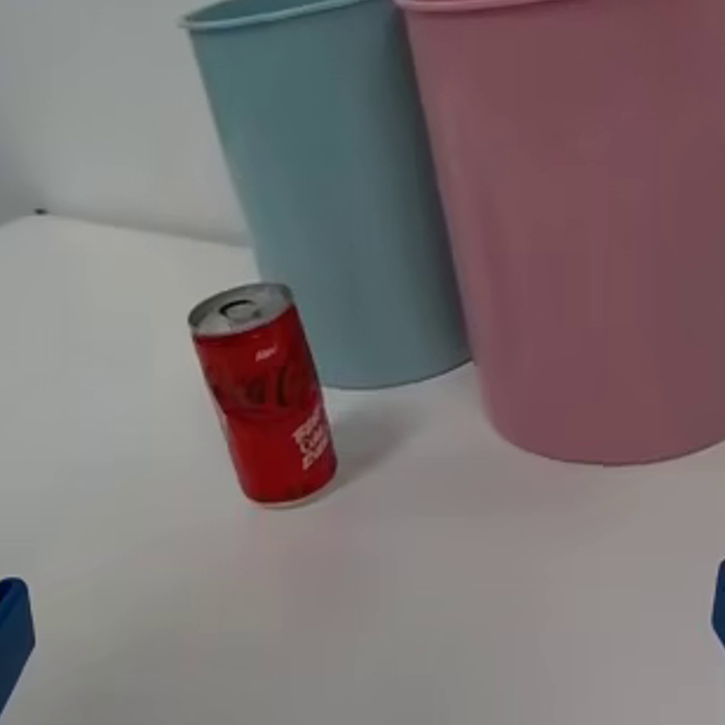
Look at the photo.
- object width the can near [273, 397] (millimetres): 51
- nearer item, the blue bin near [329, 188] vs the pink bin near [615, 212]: pink bin
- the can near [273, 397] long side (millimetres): 110
